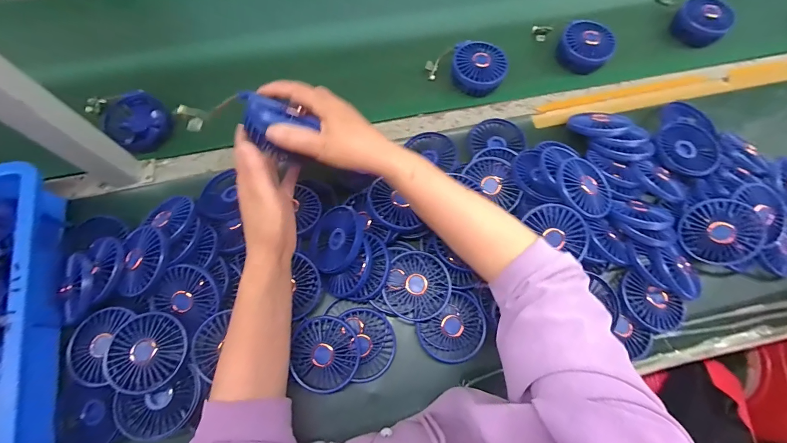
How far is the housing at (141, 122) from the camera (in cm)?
56.0
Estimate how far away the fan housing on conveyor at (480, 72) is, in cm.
60.1
